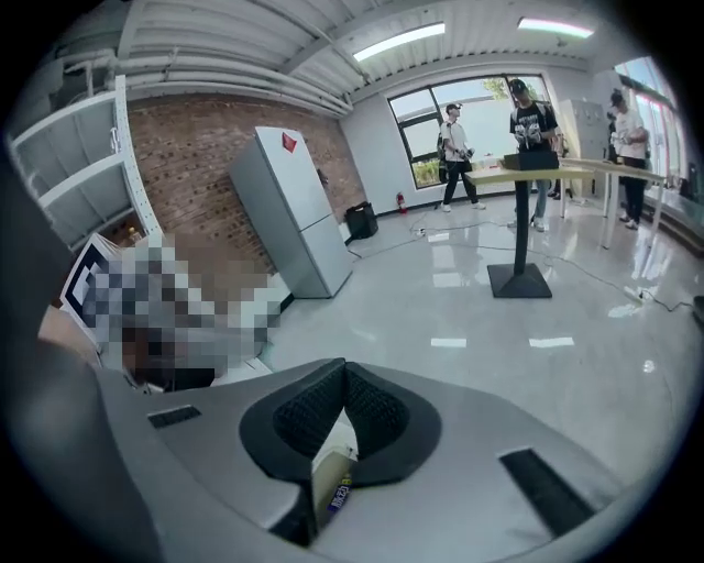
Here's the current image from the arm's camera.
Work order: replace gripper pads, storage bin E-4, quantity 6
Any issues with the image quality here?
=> It has strong fisheye distortion with dark corners, and a patch at the left is pixelated.
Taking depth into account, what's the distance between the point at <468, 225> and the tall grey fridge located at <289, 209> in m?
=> Approximately 2.07 m
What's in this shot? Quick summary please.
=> A fisheye view past a grey and black gripper into a bright room with a fridge by a brick wall, tables, and several people standing near the windows.
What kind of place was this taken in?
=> Indoor workspace with a shiny floor
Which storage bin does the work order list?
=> Bin E-4
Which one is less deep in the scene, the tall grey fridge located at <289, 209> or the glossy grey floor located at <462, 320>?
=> The glossy grey floor
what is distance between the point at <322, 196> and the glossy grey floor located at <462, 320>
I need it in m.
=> Approximately 1.46 m
